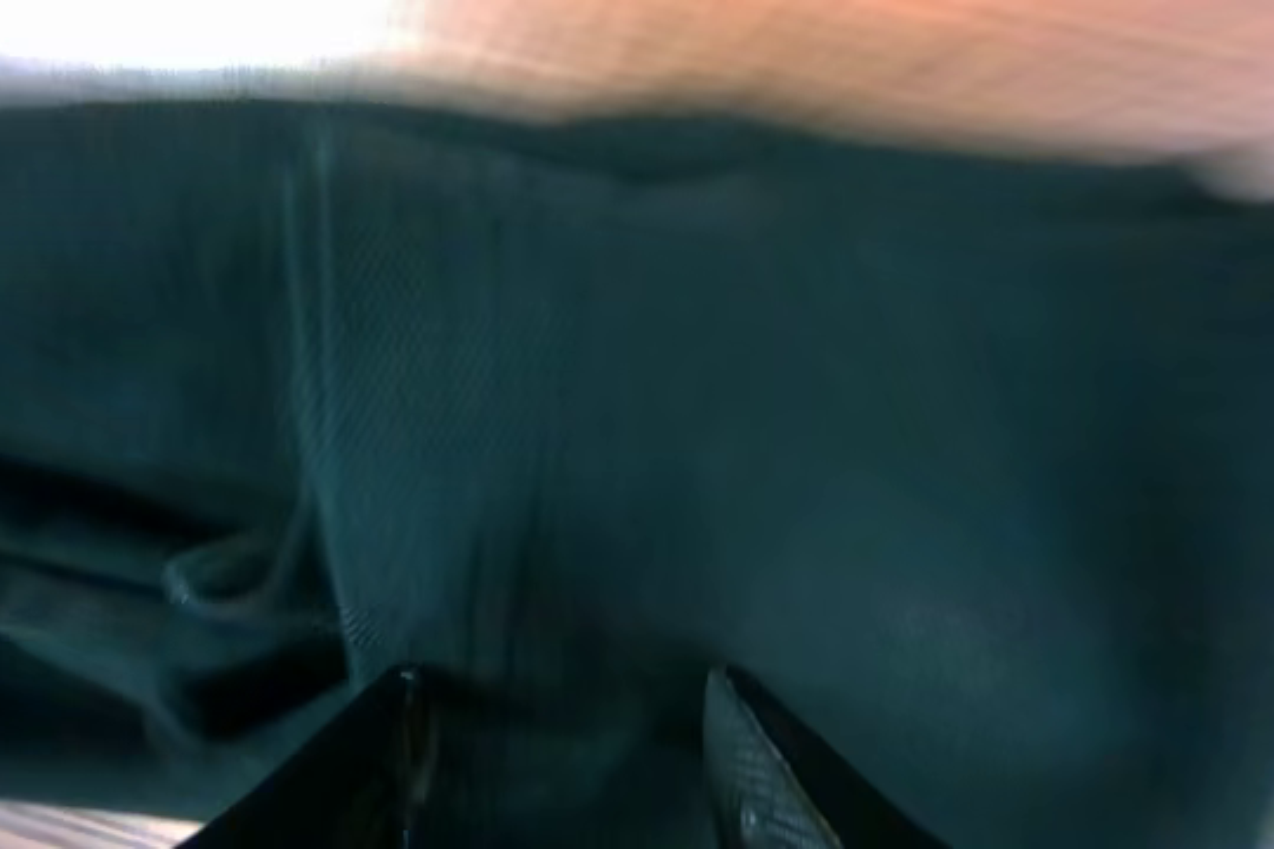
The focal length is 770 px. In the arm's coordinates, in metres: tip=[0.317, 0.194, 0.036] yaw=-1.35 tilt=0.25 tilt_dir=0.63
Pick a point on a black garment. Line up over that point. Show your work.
Black garment: pixel (699, 392)
Spot straight below the gripper: (597, 542)
Error right in the image ≈ 0.019 m
Error up in the image ≈ 0.030 m
Image right, in the arm's axes = (cos(yaw), sin(yaw)) = (cos(-1.35), sin(-1.35)) = (0.219, -0.976)
Image up, in the arm's axes = (-sin(yaw), cos(yaw)) = (0.976, 0.219)
Move = error right × image right + error up × image up = 0.019 × (0.219, -0.976) + 0.030 × (0.976, 0.219) = (0.033, -0.012) m
Target = tip + move = (0.317, 0.194) + (0.033, -0.012) = (0.350, 0.182) m
Distance to move = √(0.033² + (-0.012)²) = 0.035 m
Lined up before moving (within 0.02 m)? 0.035 ≥ 0.02, so no
